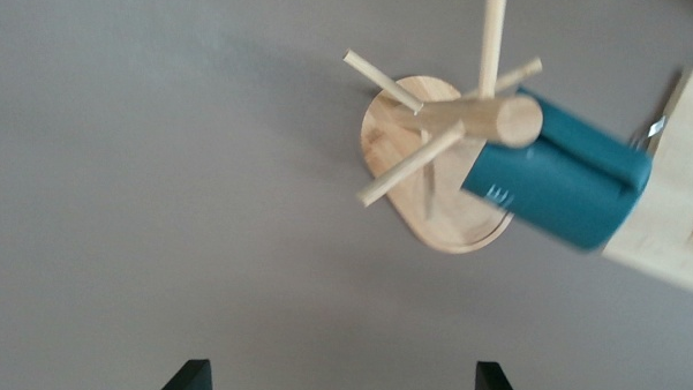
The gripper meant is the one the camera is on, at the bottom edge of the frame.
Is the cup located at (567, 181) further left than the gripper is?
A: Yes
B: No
B: No
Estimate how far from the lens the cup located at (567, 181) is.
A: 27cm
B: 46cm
A: 27cm
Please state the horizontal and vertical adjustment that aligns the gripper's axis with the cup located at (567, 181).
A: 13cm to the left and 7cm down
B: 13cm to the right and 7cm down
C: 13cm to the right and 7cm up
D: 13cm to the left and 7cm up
C: 13cm to the right and 7cm up
